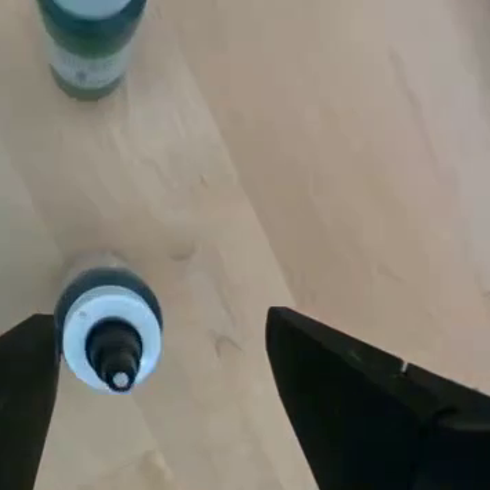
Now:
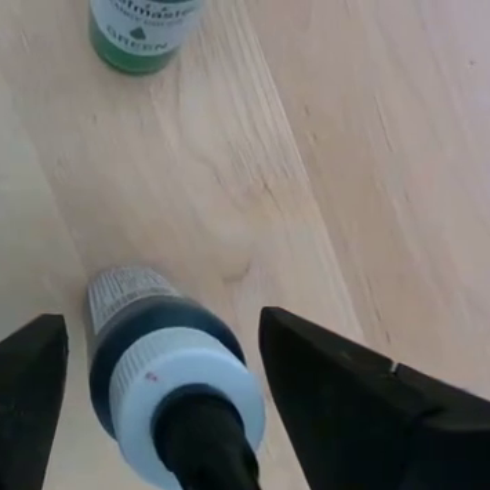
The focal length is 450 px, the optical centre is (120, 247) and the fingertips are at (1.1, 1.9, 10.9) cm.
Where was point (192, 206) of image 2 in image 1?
[143, 200]
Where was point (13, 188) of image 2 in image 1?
[0, 197]
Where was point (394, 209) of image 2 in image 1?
[310, 192]
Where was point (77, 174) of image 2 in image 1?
[51, 183]
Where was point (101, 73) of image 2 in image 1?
[64, 102]
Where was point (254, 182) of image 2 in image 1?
[192, 177]
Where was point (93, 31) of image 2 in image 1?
[53, 71]
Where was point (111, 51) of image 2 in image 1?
[67, 86]
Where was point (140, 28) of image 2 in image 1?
[83, 72]
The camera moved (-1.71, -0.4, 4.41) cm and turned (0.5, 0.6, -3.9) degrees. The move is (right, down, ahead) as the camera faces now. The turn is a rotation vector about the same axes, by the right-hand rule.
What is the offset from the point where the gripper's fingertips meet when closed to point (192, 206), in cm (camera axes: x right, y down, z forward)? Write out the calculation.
In image 1: (143, 200)
Lens distortion: small
With the camera's turn undone = (143, 200) rotated by (-0.5, -0.6, 3.9) degrees = (141, 205)
Disparity in x = 141 - 192 = -51 px
Pixels from centre = 141 - 120 = 21 px
Depth = (focal length * move right - pixels from centre * move ahead) / disparity = (450 * (-1.71) - 21 * 4.41) / (-51) = (-769.5 - 92.61) / (-51) = -862.11 / (-51) = 16.9 cm
Right of the camera = (x - centre x) * depth / focal length = (192 - 120) * 16.9 / 450 = 2.7 cm
Down from the camera = (y - centre y) * depth / focal length = (206 - 247) * 16.9 / 450 = -1.5 cm
Offset = (right, down, depth) - fingertips = (2.7, -1.5, 16.9) - (1.1, 1.9, 10.9) = (1.6, -3.4, 6.0) cm
Between the fingers? no
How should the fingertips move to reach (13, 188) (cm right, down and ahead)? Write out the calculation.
In image 1: (0, 197)
Lens distortion: small
With the camera's turn undone = (0, 197) rotated by (-0.5, -0.6, 3.9) degrees = (-1, 193)
Disparity in x = -1 - 13 = -14 px
Pixels from centre = -1 - 120 = -121 px
Depth = (focal length * move right - pixels from centre * move ahead) / disparity = (450 * (-1.71) - (-121) * 4.41) / (-14) = (-769.5 - (-533.61)) / (-14) = -235.89 / (-14) = 16.8 cm
Right of the camera = (x - centre x) * depth / focal length = (13 - 120) * 16.8 / 450 = -4.0 cm
Down from the camera = (y - centre y) * depth / focal length = (188 - 247) * 16.8 / 450 = -2.2 cm
Offset = (right, down, depth) - fingertips = (-4.0, -2.2, 16.8) - (1.1, 1.9, 10.9) = (-5.1, -4.1, 5.9) cm
Between the fingers? no
